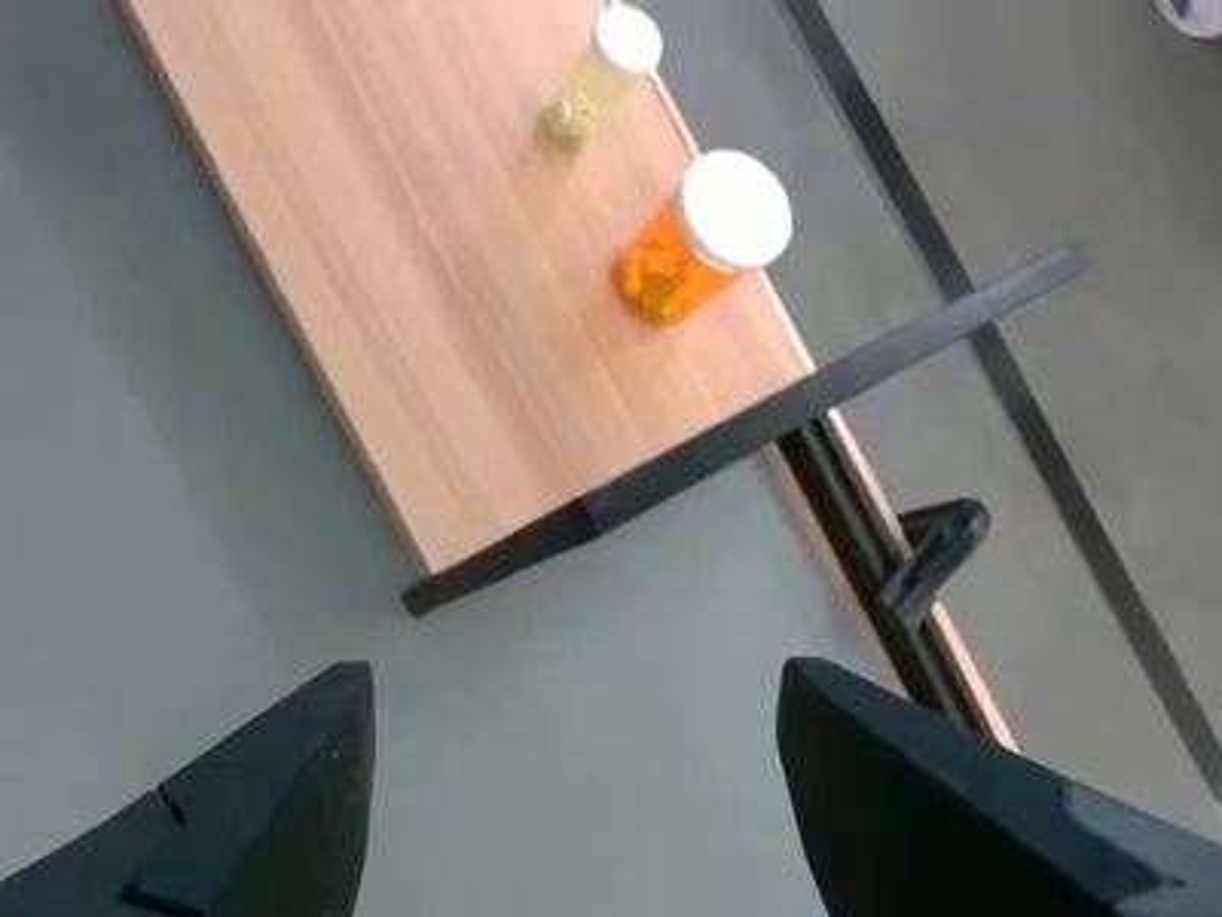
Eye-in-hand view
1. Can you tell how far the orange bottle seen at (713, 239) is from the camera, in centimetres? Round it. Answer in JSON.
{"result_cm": 35}
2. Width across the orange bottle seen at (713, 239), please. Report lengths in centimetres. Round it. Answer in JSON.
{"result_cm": 4}
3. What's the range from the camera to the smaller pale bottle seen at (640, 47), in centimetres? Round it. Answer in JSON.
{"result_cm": 36}
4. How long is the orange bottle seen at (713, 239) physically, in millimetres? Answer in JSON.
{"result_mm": 73}
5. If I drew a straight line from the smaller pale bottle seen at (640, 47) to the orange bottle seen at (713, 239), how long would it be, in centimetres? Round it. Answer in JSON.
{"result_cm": 8}
